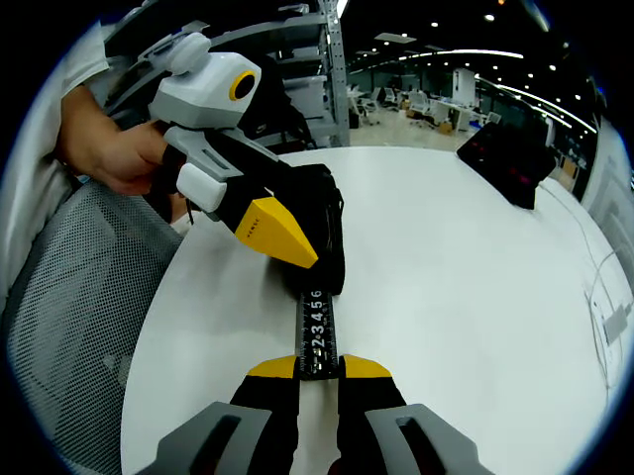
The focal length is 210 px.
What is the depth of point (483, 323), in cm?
12.9
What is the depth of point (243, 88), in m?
0.120
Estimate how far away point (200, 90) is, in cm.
9.1
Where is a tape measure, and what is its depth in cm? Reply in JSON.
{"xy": [315, 324], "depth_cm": 12.8}
